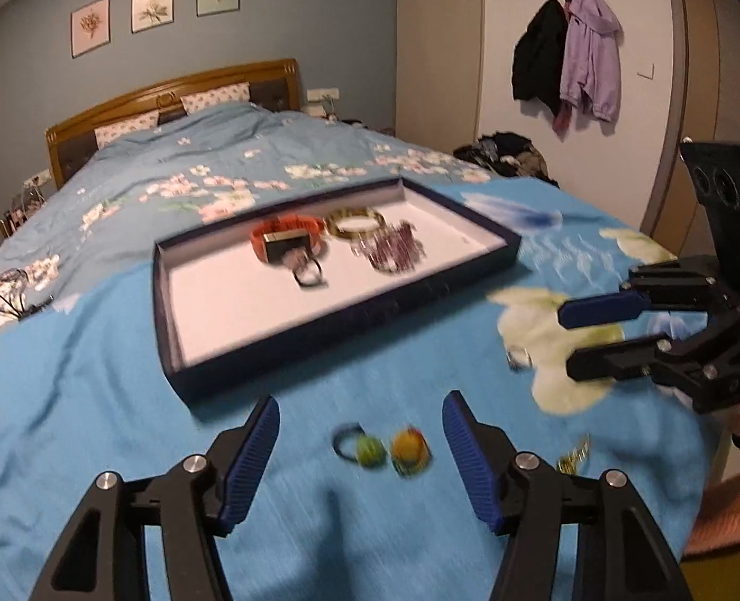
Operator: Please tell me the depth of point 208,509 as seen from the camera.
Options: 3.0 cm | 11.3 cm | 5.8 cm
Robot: 5.8 cm
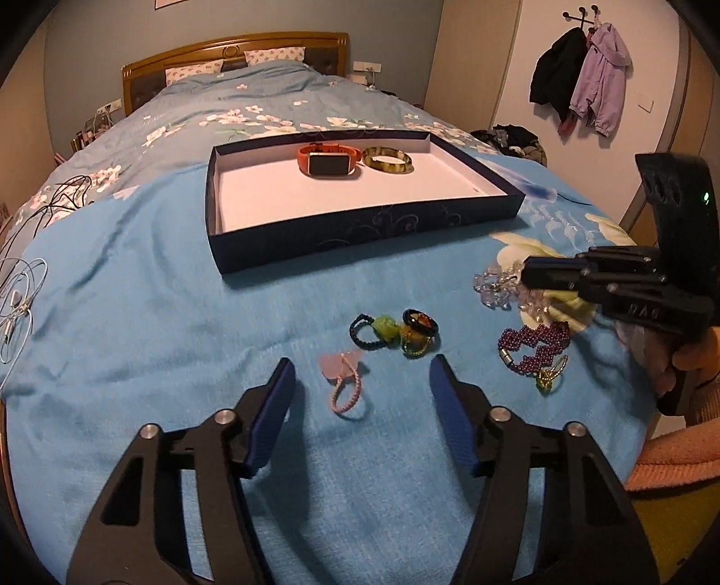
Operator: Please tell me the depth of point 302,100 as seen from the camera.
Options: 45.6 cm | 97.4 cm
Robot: 97.4 cm
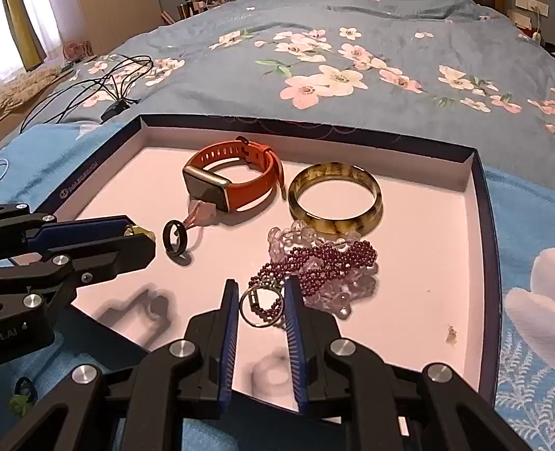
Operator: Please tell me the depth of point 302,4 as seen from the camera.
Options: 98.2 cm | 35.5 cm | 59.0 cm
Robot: 98.2 cm
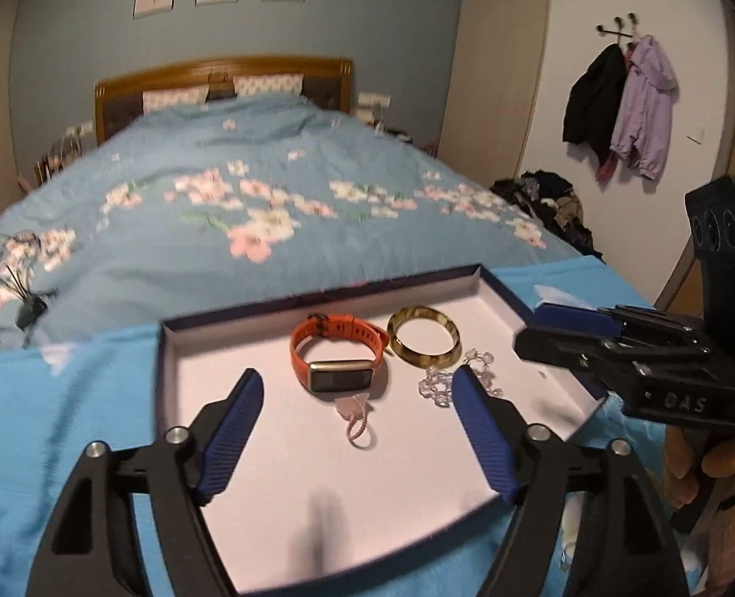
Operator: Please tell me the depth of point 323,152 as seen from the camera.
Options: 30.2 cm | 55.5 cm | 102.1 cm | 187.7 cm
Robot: 102.1 cm
